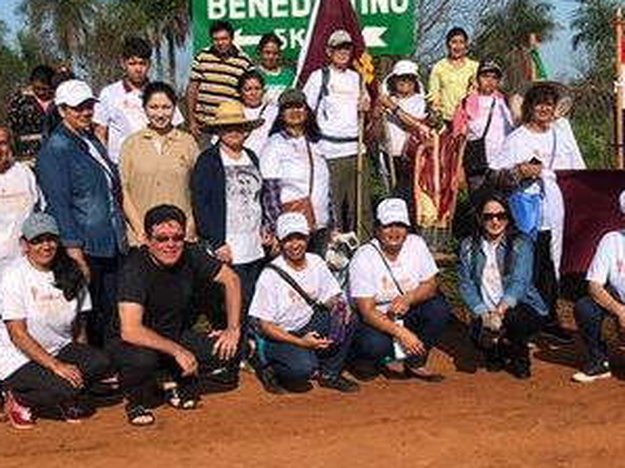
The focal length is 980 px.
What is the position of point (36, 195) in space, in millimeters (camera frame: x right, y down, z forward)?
(-1615, -227, 5755)

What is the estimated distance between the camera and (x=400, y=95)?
7.98 m

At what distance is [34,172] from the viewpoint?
5970 mm

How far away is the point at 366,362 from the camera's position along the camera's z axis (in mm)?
6394

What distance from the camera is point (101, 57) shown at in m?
35.7

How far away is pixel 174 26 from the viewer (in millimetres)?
39221

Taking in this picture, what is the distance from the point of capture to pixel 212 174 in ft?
20.2

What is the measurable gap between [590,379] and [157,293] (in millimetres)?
2770

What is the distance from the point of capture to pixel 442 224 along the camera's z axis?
26.7 ft

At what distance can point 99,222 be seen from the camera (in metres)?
5.98

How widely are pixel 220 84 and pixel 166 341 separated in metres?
2.63

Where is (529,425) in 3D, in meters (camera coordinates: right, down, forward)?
(1.21, 1.06, 5.40)

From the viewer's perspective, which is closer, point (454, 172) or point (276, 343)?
point (276, 343)

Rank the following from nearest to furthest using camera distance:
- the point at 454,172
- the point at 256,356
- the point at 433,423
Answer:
the point at 433,423, the point at 256,356, the point at 454,172

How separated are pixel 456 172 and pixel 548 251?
1237mm

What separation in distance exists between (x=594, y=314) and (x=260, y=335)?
2.15 metres

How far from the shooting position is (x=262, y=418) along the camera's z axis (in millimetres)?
5683

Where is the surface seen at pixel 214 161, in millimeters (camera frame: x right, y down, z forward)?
(-617, -454, 6154)

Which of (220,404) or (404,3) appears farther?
(404,3)

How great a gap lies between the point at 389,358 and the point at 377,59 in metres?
4.67

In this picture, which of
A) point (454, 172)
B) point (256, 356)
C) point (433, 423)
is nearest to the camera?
point (433, 423)

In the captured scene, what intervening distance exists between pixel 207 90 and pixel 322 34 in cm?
113

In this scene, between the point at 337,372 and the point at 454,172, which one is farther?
the point at 454,172
